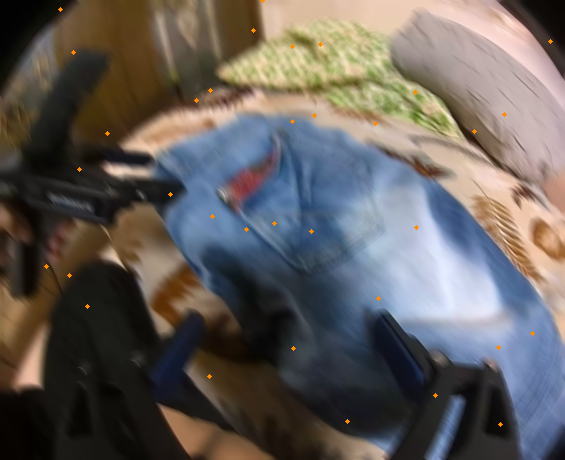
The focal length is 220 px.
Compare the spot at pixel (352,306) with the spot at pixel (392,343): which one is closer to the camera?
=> the spot at pixel (392,343)
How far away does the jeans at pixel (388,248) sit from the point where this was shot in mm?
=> 141 mm
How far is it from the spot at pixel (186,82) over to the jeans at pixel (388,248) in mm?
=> 1062 mm
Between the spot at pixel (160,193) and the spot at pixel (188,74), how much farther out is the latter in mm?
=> 537 mm
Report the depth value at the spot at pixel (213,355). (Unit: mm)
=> 147 mm
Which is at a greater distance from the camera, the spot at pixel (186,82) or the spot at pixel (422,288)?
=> the spot at pixel (186,82)
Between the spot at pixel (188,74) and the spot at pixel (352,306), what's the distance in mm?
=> 1091 mm
